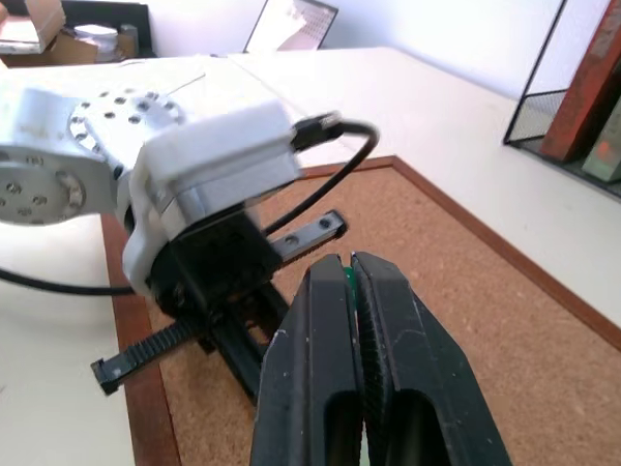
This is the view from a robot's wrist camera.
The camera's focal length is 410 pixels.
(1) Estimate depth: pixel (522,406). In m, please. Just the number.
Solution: 0.209
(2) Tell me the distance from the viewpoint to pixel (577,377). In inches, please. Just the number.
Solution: 9.0
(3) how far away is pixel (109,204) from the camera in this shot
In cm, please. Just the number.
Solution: 20.6
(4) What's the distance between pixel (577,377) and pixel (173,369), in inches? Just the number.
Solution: 8.7
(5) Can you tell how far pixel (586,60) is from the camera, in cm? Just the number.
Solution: 42.9
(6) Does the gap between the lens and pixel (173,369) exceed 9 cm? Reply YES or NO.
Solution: YES
